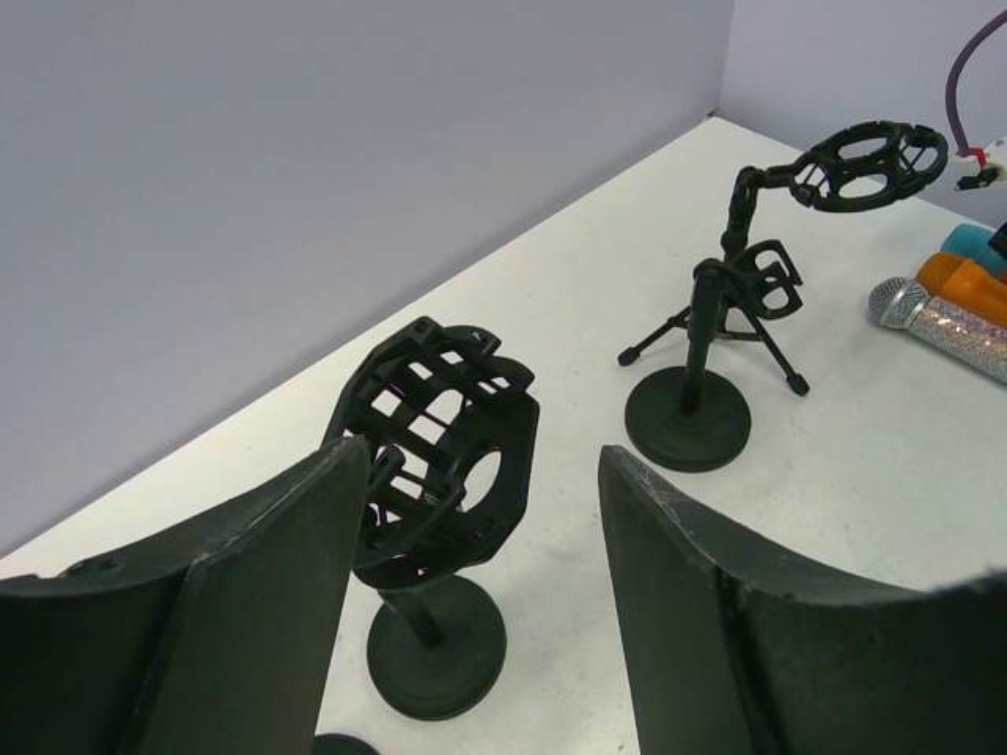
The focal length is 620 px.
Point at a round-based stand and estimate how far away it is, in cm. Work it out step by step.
Location: (700, 441)
Opposite edges: (625, 409), (749, 430)
Apparent size = √((749 − 625)² + (430 − 409)²) = 126 px
Actual size ≈ 11.4 cm
Distance = focal length × actual size / apparent size = 620 × 11.4 / 126 = 56.1 cm
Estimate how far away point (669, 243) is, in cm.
75.1
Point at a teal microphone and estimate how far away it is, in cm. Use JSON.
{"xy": [966, 243], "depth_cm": 63.1}
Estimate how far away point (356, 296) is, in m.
0.694
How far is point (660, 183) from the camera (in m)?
0.827
